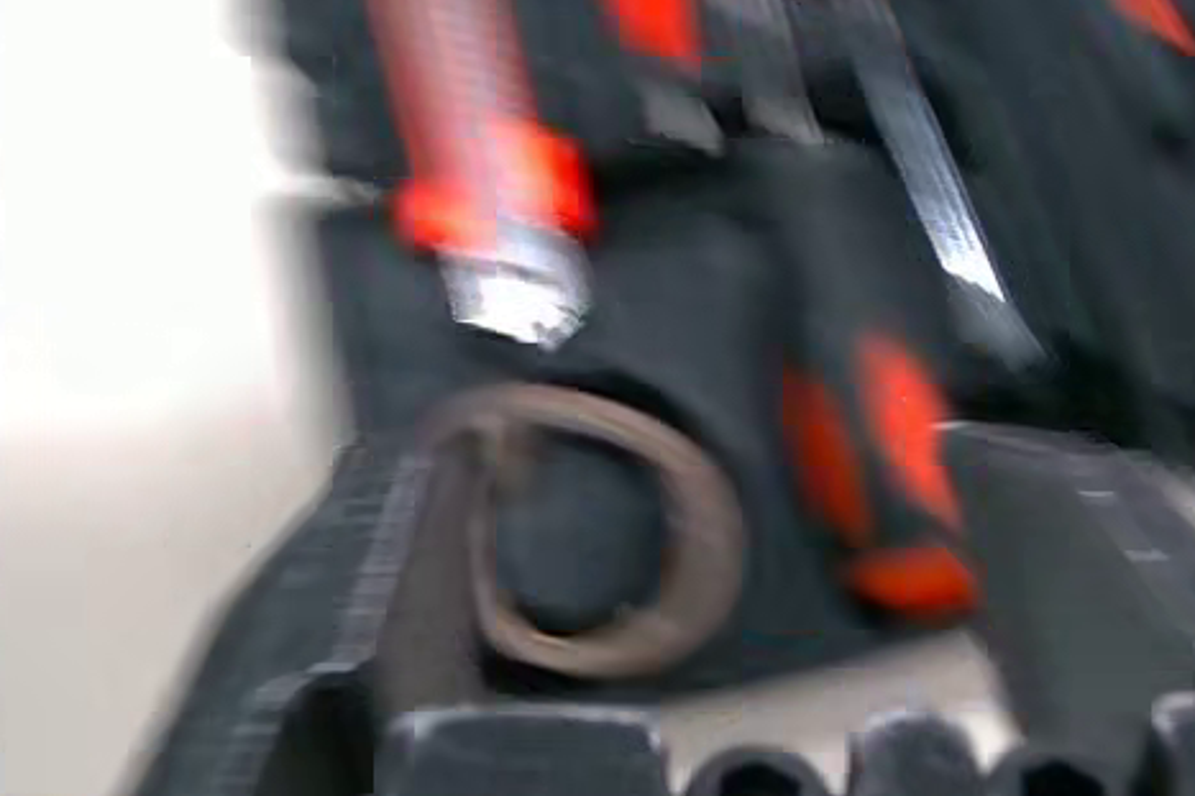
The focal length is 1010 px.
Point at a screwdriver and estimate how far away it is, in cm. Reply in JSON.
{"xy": [868, 410], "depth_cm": 17.5}
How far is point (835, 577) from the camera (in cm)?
16.8
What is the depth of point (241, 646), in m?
0.067
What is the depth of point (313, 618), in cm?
6.7
